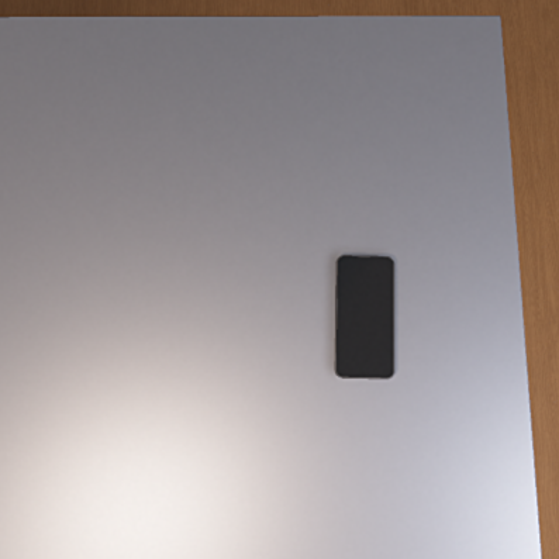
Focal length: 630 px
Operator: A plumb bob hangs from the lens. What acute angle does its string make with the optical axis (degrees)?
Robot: 9 degrees
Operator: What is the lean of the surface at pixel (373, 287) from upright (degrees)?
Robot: 90 degrees
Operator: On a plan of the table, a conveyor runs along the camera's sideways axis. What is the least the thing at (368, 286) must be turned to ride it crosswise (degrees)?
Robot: 5 degrees
